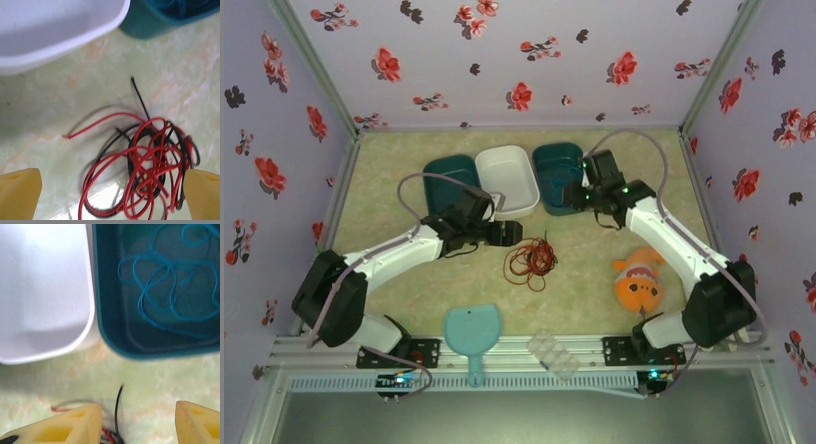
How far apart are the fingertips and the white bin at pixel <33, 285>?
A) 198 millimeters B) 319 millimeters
B

